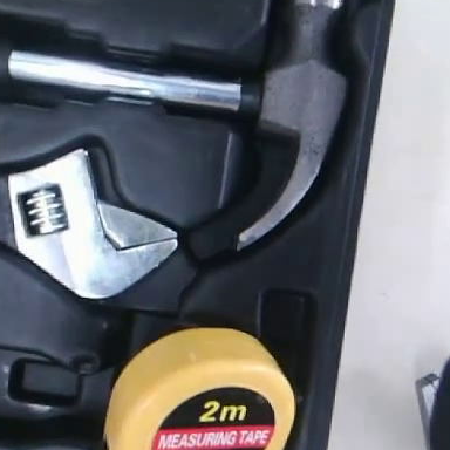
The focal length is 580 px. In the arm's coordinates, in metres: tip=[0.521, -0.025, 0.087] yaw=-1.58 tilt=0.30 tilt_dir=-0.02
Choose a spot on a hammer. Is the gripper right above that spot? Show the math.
Hammer: at (301, 114)
Spot straight below the gripper: (195, 339)
Gap right in the image ≈ 0.034 m
Gap up in the image ≈ 0.072 m
Image right, in the arm's axes = (cos(yaw), sin(yaw)) = (cos(-1.58), sin(-1.58)) = (-0.009, -1.000)
Image up, in the arm's axes = (-sin(yaw), cos(yaw)) = (1.000, -0.009)
Move = gap right × image right + gap up × image up = 0.034 × (-0.009, -1.000) + 0.072 × (1.000, -0.009) = (0.072, -0.035) m
Target = tip + move = (0.521, -0.025) + (0.072, -0.035) = (0.593, -0.060) m
Length of the move = √(0.072² + (-0.035)²) = 0.080 m
Lined up (within 0.02 m)? 0.080 ≥ 0.02, so no
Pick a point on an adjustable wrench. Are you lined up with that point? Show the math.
Adjustable wrench: at (74, 225)
Spot straight below the gripper: (195, 339)
Gap right in the image ≈ -0.041 m
Gap up in the image ≈ 0.034 m
Image right, in the arm's axes = (cos(yaw), sin(yaw)) = (cos(-1.58), sin(-1.58)) = (-0.009, -1.000)
Image up, in the arm's axes = (-sin(yaw), cos(yaw)) = (1.000, -0.009)
Move = gap right × image right + gap up × image up = -0.041 × (-0.009, -1.000) + 0.034 × (1.000, -0.009) = (0.034, 0.041) m
Target = tip + move = (0.521, -0.025) + (0.034, 0.041) = (0.555, 0.016) m
Length of the move = √(0.034² + 0.041²) = 0.053 m
Lined up (within 0.02 m)? 0.053 ≥ 0.02, so no
